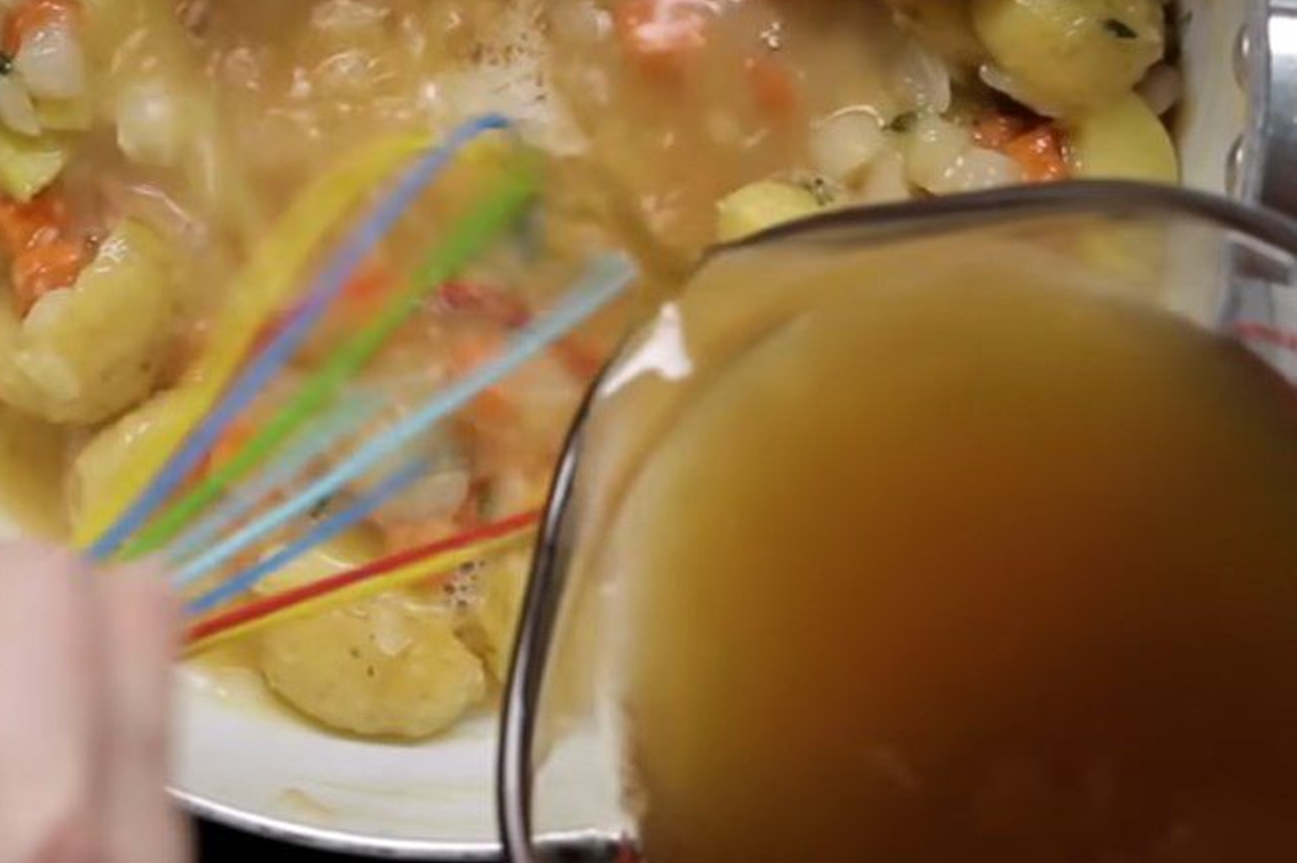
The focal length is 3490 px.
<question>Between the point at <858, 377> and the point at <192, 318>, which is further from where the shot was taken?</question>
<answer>the point at <192, 318></answer>
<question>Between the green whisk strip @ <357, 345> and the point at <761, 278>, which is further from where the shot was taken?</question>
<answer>the green whisk strip @ <357, 345></answer>
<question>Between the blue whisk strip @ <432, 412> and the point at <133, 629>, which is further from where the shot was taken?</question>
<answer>the blue whisk strip @ <432, 412></answer>
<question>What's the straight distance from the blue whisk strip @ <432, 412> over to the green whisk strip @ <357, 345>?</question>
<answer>1.6 cm</answer>
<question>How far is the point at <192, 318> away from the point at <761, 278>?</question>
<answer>13.4 cm</answer>
